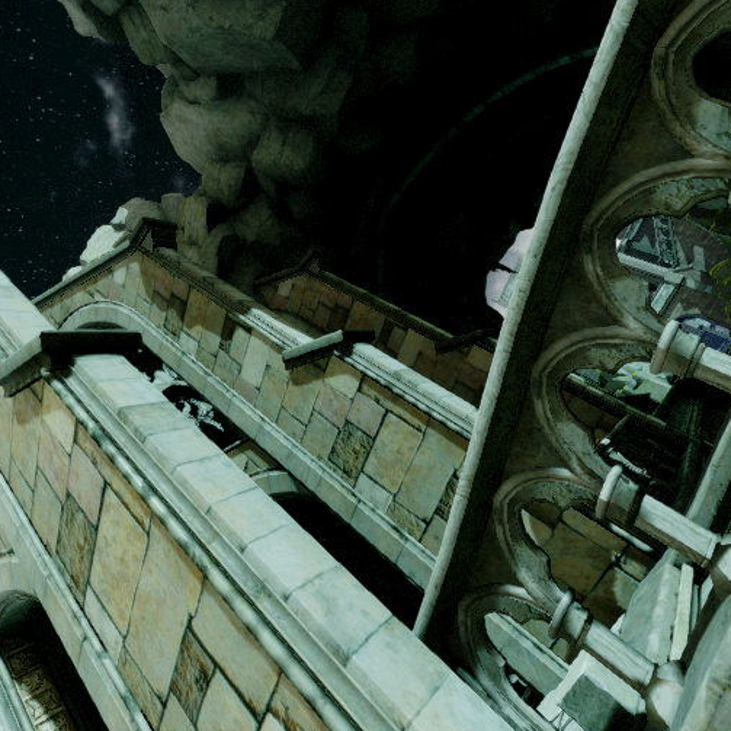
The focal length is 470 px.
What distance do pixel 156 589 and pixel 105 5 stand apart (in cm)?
1829

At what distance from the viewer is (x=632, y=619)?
4512mm

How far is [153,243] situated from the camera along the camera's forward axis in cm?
1045

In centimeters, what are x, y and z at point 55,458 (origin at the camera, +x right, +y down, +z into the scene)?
(-292, 88, 416)

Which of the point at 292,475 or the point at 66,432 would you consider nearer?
the point at 66,432

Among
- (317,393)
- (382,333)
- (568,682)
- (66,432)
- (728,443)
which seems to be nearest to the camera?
(568,682)

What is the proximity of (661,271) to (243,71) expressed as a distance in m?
43.1

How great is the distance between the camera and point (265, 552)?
2796 mm

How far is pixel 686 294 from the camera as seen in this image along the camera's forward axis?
43803mm

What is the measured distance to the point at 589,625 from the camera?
7.58ft

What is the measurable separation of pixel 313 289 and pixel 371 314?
2.48 meters

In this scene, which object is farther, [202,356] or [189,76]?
[189,76]

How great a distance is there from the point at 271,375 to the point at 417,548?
3.91 meters

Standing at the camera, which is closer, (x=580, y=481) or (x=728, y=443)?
(x=580, y=481)

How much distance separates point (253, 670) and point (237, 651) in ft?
0.51

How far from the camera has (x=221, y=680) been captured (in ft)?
9.35

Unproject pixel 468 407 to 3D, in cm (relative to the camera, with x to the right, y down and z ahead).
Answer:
(145, 62, 672)

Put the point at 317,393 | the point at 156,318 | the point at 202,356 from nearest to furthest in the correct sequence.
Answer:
the point at 317,393
the point at 202,356
the point at 156,318

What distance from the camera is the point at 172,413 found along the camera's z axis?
150 inches

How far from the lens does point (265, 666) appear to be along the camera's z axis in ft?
8.50

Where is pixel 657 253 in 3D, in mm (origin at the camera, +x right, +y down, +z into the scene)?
(28286, -10766, 48027)

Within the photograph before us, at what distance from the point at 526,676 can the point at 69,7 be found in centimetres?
2167

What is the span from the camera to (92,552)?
3843mm
